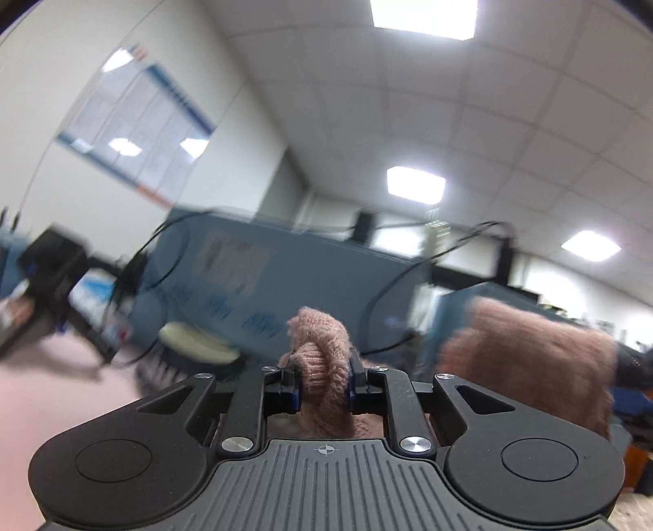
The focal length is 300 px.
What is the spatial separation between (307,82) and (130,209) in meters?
1.767

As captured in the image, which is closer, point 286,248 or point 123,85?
point 286,248

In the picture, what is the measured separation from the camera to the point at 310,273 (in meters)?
0.418

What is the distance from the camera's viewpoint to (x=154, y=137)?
1848 millimetres

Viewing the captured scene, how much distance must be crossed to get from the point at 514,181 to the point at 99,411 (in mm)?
3153

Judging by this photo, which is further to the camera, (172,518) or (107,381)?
(107,381)

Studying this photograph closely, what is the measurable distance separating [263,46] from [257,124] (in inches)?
39.50

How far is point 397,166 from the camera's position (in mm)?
3056

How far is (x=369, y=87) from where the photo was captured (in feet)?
6.666

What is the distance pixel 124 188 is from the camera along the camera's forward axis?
5.890ft

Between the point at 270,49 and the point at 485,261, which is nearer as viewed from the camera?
the point at 270,49

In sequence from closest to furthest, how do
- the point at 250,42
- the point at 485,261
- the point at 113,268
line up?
1. the point at 113,268
2. the point at 250,42
3. the point at 485,261

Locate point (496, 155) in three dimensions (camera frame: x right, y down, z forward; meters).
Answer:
(1.443, -1.079, 2.184)

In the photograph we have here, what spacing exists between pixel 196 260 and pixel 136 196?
78.52 inches

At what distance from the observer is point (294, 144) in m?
3.366

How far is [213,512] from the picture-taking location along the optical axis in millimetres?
39

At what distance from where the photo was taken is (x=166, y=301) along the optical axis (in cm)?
47.8

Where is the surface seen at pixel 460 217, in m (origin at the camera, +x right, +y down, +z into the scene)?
(1.682, -0.809, 3.591)

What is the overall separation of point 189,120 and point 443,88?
6.497ft

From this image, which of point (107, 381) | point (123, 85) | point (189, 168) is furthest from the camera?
point (189, 168)

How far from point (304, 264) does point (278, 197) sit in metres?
3.482

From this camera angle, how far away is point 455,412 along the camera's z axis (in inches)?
2.83

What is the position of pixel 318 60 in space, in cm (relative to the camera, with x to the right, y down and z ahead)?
(-7.7, -168.8, 189.7)
